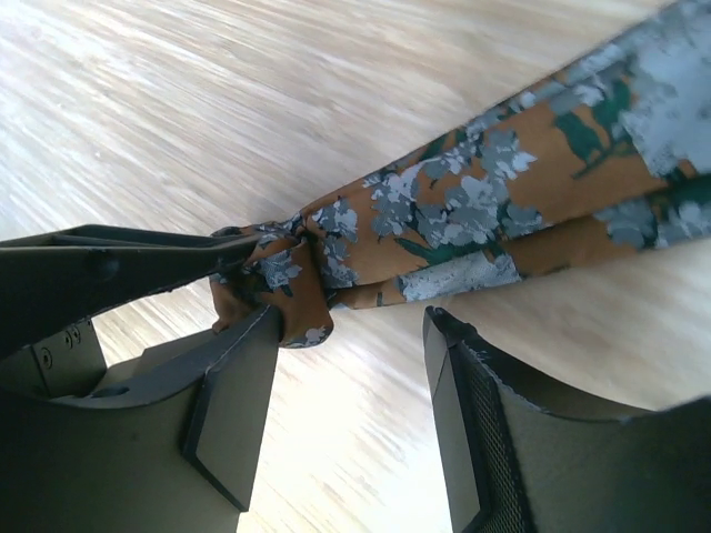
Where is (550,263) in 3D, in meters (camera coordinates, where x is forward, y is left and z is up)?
(0.123, -0.055, 0.001)

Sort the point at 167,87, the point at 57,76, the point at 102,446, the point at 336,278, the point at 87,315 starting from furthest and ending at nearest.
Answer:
the point at 57,76
the point at 167,87
the point at 336,278
the point at 87,315
the point at 102,446

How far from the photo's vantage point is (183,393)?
75 millimetres

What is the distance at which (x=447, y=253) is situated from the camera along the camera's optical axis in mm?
129

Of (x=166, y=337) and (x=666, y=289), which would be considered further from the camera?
(x=166, y=337)

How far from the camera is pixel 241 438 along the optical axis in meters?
0.104

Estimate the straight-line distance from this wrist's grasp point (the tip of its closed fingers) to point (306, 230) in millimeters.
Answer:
35

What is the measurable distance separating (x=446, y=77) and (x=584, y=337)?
0.089 meters

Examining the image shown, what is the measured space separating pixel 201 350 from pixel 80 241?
0.239 ft

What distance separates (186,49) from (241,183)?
0.067 meters

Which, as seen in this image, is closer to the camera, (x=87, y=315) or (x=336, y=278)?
(x=87, y=315)

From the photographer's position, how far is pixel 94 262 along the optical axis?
10.8 centimetres

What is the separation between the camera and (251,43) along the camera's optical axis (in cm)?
17.4

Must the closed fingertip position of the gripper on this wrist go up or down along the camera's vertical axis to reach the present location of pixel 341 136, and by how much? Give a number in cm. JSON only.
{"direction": "up", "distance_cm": 6.6}

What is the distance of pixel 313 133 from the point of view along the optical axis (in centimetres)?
16.7

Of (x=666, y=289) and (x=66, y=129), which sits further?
(x=66, y=129)

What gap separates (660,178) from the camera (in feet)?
0.325

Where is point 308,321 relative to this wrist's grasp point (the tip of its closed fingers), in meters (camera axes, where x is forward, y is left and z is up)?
(0.004, 0.014, -0.002)

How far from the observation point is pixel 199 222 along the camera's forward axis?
220 millimetres

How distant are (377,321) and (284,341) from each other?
1.53 inches

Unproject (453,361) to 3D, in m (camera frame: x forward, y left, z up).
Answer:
(0.108, -0.024, -0.024)

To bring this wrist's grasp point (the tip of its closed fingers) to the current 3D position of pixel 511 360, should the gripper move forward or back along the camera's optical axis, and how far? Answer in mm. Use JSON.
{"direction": "back", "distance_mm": 51}

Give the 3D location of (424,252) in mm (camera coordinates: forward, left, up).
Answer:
(132, -21, 4)

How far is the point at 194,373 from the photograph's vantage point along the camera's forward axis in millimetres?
87

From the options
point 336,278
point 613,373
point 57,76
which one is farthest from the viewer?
point 57,76

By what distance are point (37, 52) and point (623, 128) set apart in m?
0.332

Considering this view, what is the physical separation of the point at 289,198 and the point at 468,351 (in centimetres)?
10.8
